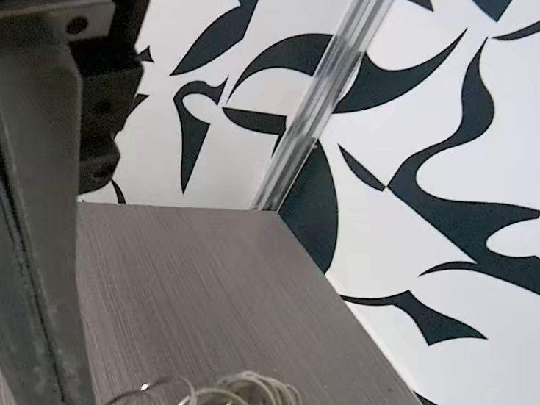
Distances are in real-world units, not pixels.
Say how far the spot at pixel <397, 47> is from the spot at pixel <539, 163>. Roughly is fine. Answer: 22 centimeters
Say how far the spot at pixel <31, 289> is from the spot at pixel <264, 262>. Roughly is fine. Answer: 61 centimeters
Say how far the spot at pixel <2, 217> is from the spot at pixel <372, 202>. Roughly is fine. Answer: 67 centimeters
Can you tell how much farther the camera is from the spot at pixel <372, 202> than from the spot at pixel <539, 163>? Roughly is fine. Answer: 13 centimeters
